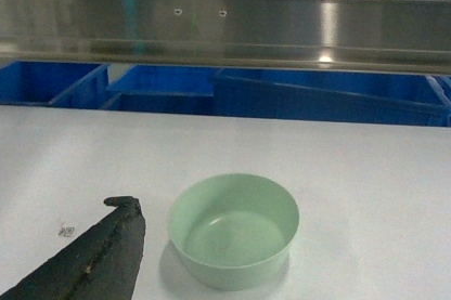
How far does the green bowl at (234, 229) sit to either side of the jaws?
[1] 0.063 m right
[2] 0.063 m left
[2] 0.063 m left
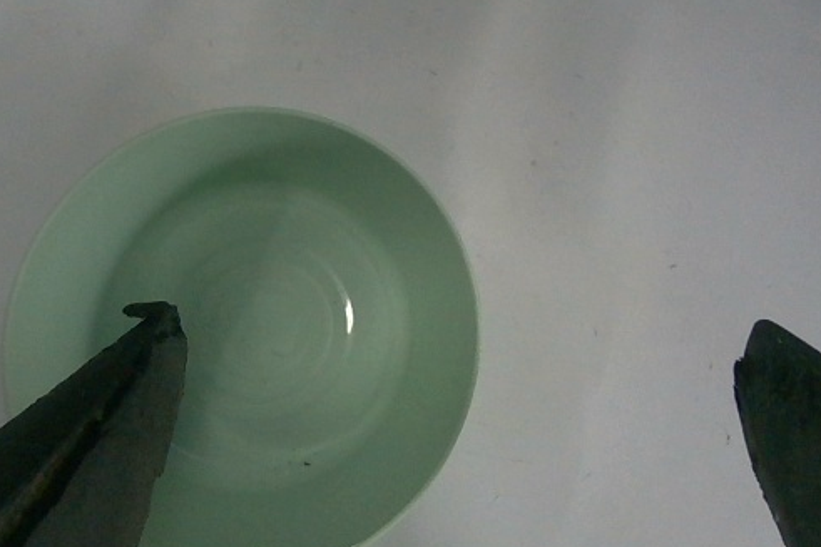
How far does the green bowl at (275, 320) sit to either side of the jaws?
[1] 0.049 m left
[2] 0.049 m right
[1] 0.049 m left
